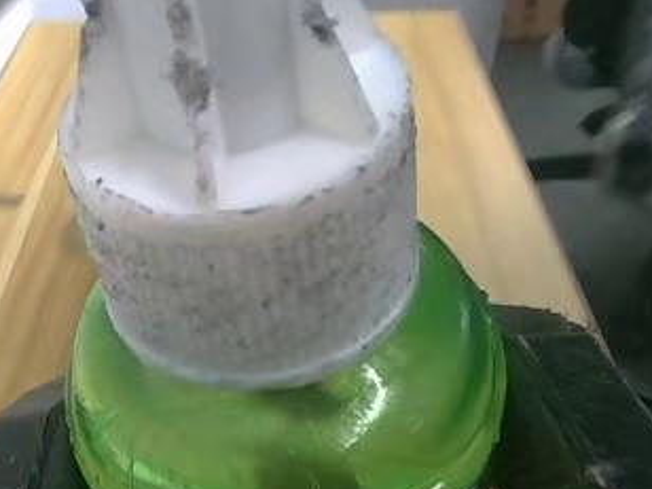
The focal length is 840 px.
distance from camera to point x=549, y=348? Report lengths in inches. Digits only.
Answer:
3.2
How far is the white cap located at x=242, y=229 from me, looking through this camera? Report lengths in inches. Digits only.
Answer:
2.2
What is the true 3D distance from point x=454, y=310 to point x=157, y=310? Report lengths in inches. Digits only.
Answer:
1.1
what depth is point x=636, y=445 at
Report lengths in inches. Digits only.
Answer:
2.7
